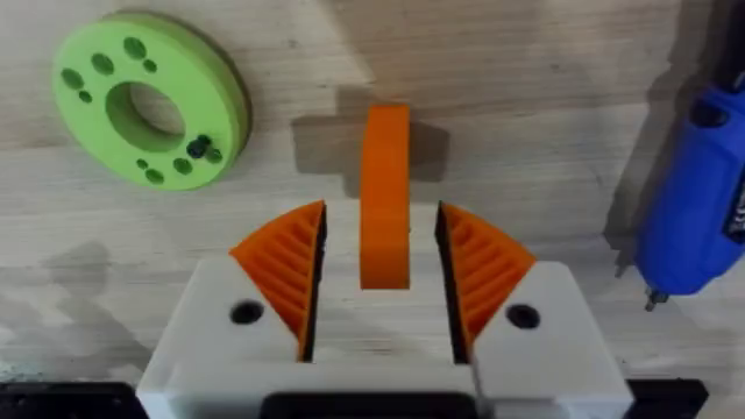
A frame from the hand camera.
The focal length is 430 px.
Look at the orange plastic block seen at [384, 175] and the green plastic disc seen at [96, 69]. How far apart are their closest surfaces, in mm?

61 millimeters

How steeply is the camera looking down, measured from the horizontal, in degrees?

53°

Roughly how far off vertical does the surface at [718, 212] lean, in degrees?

72°

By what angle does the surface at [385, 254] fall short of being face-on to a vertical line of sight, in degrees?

22°

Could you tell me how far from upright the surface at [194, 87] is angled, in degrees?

89°

